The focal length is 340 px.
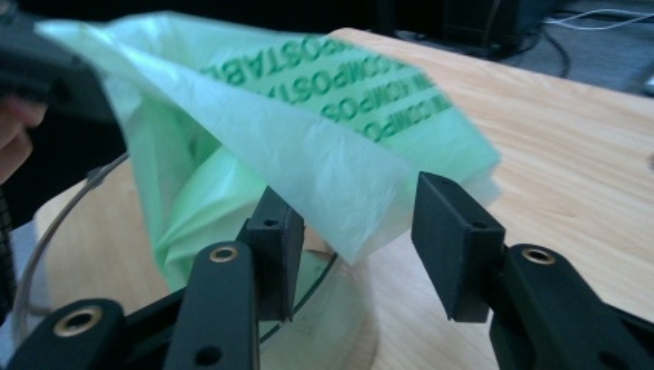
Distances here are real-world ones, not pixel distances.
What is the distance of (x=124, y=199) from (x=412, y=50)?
48.1 cm

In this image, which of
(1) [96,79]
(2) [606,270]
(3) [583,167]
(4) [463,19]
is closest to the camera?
(1) [96,79]

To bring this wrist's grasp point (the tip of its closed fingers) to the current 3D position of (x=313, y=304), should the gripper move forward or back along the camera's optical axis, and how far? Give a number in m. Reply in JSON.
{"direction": "forward", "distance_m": 0.167}

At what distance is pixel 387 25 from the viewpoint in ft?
4.814

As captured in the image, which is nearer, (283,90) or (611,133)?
(283,90)

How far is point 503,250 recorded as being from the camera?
7.3 centimetres

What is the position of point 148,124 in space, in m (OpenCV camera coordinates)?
(-0.064, -0.022, 0.120)

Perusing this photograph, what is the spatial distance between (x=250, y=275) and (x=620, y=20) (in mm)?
2117

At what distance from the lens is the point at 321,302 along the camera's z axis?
0.280m

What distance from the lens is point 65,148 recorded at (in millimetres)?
1121

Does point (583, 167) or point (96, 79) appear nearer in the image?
point (96, 79)

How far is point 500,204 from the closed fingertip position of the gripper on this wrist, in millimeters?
245

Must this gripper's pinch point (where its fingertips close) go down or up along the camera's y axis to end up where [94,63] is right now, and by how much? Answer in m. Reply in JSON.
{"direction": "up", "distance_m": 0.045}

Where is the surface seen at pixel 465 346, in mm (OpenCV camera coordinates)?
(97, 113, 234)

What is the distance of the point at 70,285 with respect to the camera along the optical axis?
1.182 feet

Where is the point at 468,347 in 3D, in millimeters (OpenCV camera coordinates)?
(99, 114, 233)

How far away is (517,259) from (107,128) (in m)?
1.389

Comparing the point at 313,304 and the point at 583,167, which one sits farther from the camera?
the point at 583,167

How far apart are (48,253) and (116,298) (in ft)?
0.491

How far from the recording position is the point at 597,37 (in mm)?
1484

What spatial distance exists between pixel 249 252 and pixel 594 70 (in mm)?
1748

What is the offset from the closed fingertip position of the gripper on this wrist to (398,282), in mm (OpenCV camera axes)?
(51, 75, 164)

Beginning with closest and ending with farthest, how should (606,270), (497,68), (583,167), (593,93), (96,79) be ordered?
(96,79) < (606,270) < (583,167) < (593,93) < (497,68)

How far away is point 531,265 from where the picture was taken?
65 millimetres

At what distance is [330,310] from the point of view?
27.3 centimetres

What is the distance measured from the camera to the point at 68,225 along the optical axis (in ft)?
1.424

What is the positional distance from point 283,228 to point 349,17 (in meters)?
1.759
